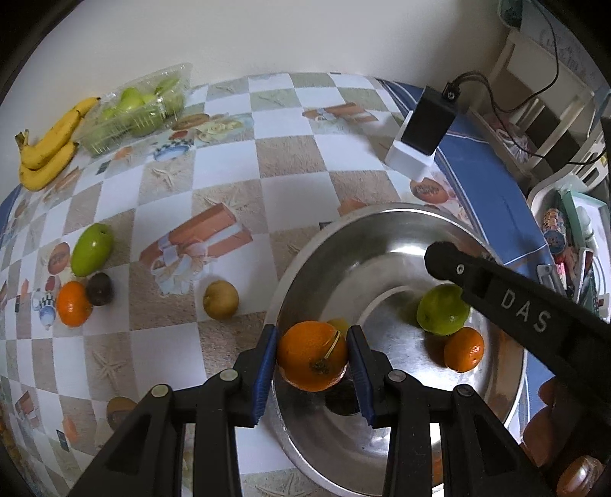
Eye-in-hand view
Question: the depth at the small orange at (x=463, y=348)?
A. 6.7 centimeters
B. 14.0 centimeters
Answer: B

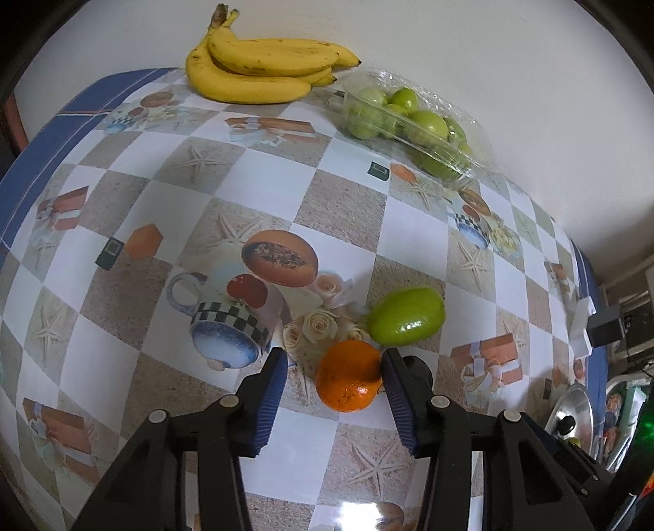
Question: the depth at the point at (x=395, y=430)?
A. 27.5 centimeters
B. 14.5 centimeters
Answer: B

